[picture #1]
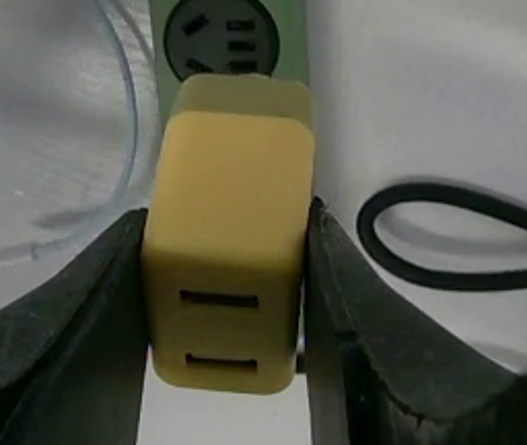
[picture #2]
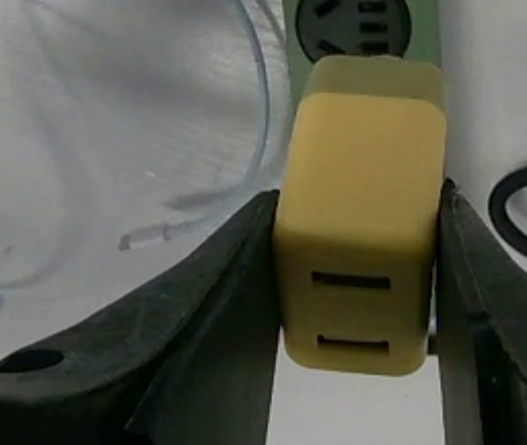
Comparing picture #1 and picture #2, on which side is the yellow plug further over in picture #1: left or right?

Left.

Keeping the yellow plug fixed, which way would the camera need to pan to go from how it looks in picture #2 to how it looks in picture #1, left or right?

Right.

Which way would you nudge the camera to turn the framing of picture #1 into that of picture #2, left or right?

Left.

